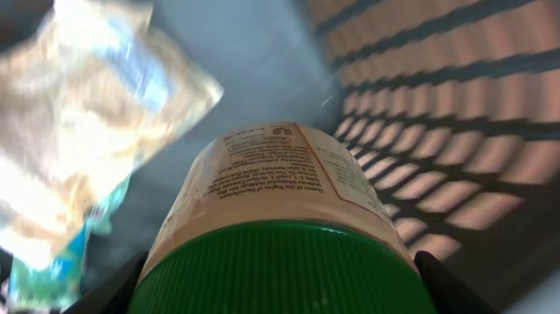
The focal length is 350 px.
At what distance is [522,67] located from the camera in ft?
0.62

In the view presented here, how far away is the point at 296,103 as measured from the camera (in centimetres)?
35.9

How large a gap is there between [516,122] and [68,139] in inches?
11.98

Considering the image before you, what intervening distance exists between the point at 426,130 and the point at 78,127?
0.26m

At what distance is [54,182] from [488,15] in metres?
0.32

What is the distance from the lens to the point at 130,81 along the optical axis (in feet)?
0.91

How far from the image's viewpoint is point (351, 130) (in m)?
0.34

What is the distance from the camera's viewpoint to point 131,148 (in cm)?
28.6

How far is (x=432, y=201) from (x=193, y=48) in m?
0.25

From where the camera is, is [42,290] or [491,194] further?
[42,290]

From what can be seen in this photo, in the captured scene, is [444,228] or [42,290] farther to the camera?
[42,290]

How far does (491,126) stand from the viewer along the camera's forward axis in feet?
0.69

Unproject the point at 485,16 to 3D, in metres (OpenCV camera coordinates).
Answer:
(0.112, -0.077, 0.192)

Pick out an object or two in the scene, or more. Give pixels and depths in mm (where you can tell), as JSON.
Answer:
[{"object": "ribbed green cap", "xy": [285, 283]}, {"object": "crumpled pale packet", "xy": [49, 118], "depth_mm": 259}]

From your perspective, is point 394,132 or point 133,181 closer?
point 394,132

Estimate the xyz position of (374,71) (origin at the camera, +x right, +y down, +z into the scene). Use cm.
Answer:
(8.0, -7.3, 29.8)

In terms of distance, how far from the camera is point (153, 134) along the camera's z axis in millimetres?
297

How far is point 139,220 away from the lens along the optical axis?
1.098 feet
